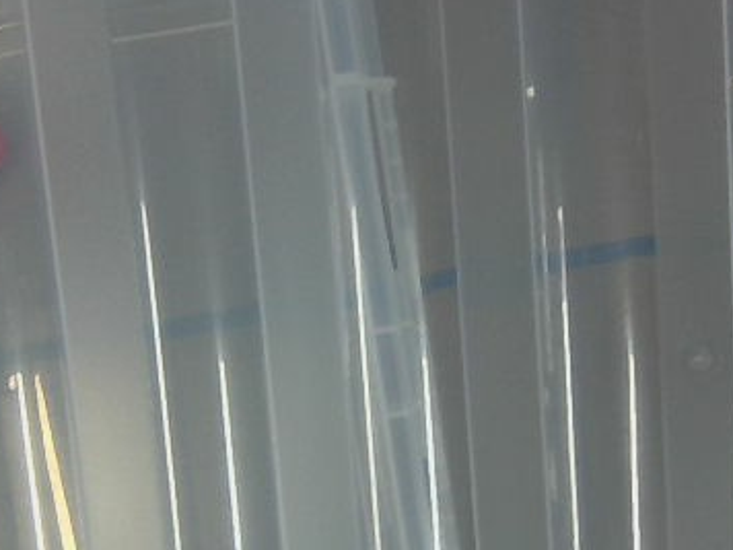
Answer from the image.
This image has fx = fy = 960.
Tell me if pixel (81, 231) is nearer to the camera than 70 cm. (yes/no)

Yes

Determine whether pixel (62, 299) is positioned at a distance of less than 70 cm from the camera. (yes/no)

Yes

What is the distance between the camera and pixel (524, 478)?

29.7 cm

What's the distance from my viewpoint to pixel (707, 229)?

28.7 cm

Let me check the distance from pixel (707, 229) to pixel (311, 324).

12.6 cm

